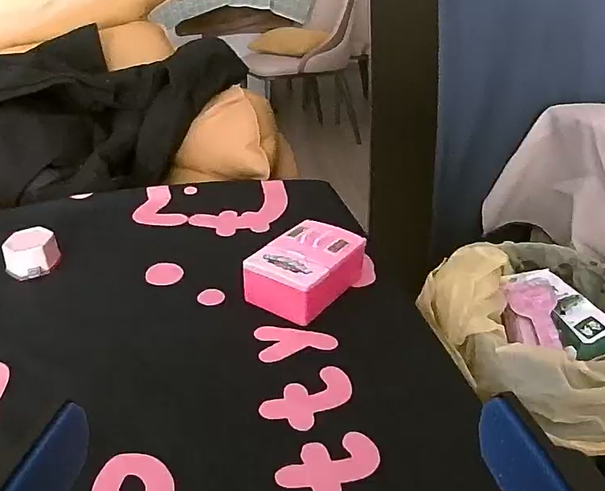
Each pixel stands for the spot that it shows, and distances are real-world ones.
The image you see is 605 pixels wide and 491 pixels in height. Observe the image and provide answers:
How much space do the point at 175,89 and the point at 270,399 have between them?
528 millimetres

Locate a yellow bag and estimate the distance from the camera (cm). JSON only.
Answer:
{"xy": [552, 351], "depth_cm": 37.0}

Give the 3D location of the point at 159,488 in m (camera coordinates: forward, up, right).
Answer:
(0.283, -0.157, -0.092)

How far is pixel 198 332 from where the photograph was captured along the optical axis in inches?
16.83

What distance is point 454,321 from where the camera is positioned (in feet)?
1.443

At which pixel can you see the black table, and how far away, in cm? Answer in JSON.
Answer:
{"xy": [126, 383], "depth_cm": 36.6}

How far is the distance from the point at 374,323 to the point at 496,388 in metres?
0.127

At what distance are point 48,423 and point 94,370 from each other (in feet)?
1.051

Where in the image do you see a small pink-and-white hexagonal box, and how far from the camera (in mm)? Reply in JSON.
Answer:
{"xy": [31, 253], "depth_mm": 485}

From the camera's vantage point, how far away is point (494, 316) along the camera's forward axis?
42.2 cm

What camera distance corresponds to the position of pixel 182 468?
29.9 centimetres

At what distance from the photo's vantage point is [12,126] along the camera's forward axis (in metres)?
0.679

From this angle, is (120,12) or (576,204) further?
(120,12)

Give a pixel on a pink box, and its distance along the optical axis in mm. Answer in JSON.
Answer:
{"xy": [304, 267], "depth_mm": 444}

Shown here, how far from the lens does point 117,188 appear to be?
0.692 metres

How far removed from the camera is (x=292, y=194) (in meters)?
0.703

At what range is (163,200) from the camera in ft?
2.198

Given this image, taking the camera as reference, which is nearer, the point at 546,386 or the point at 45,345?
the point at 546,386

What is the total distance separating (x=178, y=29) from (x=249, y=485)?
2.758m

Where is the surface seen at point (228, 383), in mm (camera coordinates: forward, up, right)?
(374, -108, -58)

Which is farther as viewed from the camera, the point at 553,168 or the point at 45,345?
the point at 553,168

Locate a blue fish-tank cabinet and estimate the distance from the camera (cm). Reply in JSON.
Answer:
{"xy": [592, 78], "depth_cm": 61.1}

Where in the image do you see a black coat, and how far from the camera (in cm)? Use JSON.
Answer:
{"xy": [78, 126], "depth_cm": 78.4}
